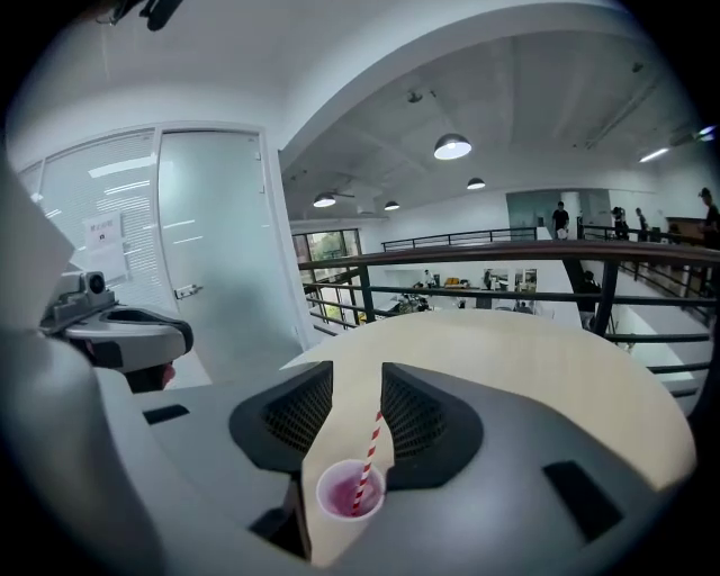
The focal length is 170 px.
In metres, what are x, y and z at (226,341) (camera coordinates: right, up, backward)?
(-1.125, -0.488, -1.202)

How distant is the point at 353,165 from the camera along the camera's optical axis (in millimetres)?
4305

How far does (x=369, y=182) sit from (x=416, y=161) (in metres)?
1.711

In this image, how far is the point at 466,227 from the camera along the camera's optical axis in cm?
553.7

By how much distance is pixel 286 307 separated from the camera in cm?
160.6

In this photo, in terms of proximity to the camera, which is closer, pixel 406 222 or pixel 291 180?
pixel 291 180

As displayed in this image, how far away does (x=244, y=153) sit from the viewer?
115.9cm

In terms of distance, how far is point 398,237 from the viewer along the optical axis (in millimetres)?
7235

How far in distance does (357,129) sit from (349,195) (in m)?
1.732

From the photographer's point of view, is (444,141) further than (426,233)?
No

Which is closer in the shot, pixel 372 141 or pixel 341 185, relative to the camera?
pixel 372 141

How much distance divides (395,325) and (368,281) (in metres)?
0.628

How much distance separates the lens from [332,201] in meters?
3.800

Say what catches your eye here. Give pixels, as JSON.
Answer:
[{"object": "cup", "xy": [351, 493]}]

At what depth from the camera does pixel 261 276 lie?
1415 mm

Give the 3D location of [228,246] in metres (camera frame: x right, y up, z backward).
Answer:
(-1.072, 0.309, -1.196)

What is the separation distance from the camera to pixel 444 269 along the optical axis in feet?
25.991

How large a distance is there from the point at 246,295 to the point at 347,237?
6077mm
